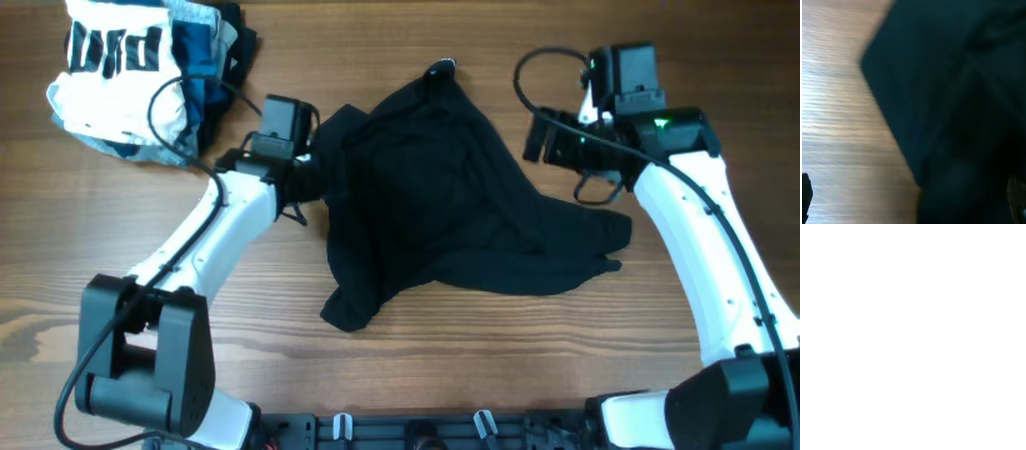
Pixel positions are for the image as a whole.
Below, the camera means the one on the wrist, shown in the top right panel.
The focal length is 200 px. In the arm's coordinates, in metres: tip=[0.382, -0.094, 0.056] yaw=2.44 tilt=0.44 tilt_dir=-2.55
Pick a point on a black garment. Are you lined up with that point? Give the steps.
Black garment: pixel (1003, 93)
Spot straight below the gripper: (898, 151)
Offset right in the image ≈ 0.090 m
Offset up in the image ≈ 0.049 m
Image right, in the arm's axes = (cos(yaw), sin(yaw)) = (cos(2.44), sin(2.44)) = (-0.764, 0.645)
Image up, in the arm's axes = (-sin(yaw), cos(yaw)) = (-0.645, -0.764)
Move = offset right × image right + offset up × image up = 0.090 × (-0.764, 0.645) + 0.049 × (-0.645, -0.764) = (-0.100, 0.021) m
New position = tip + move = (0.382, -0.094) + (-0.100, 0.021) = (0.282, -0.073) m
Distance to move = √((-0.100)² + 0.021²) = 0.102 m
Lined up (within 0.02 m)? 0.102 ≥ 0.02, so no
